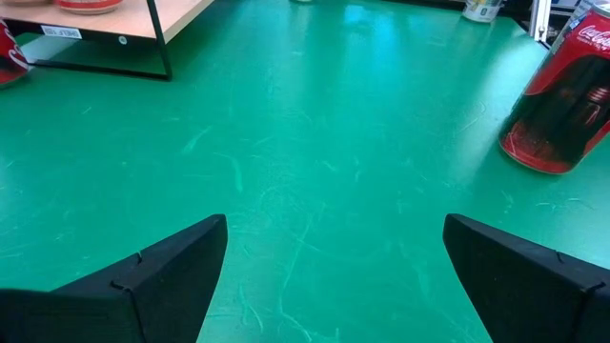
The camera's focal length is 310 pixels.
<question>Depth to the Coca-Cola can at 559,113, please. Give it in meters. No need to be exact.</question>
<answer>0.25 m from the camera.</answer>
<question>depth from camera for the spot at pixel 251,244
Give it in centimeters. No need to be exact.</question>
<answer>Looks like 20 cm.</answer>
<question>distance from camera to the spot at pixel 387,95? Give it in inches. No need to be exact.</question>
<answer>Estimated at 14 in.</answer>
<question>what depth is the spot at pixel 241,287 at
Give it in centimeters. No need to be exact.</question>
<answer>18 cm or so.</answer>
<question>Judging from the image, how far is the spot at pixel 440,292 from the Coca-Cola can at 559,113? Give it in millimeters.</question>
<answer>approx 187 mm</answer>
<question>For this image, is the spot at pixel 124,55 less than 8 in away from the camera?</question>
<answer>no</answer>
